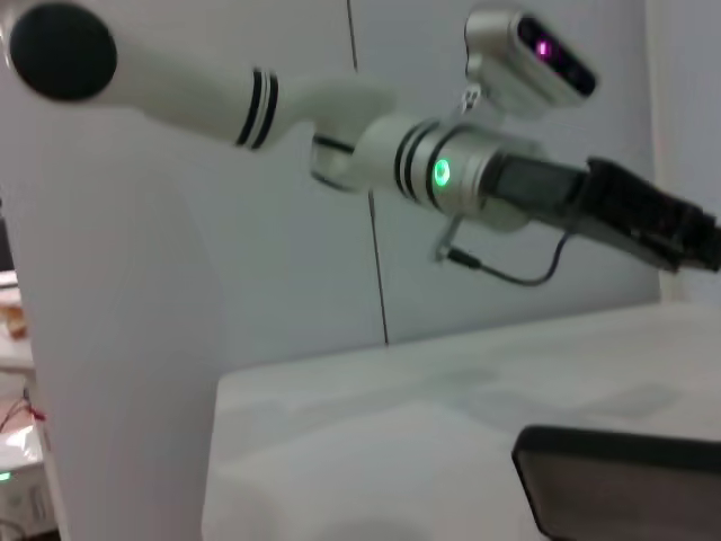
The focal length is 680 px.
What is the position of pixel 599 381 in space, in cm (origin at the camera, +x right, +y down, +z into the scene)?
(21.1, 9.8, 62.4)

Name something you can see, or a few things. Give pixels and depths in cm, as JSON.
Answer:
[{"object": "case", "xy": [620, 473], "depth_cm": 28.1}]

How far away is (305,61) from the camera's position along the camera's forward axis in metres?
0.735

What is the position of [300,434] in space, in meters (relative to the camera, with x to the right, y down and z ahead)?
(-0.057, 0.135, 0.571)

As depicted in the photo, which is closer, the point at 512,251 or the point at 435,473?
the point at 435,473

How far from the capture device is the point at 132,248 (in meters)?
0.747

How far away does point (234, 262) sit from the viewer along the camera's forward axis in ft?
2.539

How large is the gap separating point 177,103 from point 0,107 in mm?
361

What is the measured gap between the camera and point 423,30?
0.754 metres

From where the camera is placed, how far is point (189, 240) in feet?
2.488

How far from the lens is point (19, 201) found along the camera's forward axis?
2.344ft

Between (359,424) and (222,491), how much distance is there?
14.2 centimetres

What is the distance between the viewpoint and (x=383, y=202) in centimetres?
79.0

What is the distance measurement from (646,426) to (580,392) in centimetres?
9.1

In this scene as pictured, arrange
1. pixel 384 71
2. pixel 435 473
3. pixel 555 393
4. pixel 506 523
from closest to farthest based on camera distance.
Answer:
pixel 506 523 < pixel 435 473 < pixel 555 393 < pixel 384 71

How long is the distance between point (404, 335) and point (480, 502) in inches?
16.61

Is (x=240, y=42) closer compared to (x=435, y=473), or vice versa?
(x=435, y=473)

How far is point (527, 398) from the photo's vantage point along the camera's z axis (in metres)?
0.602
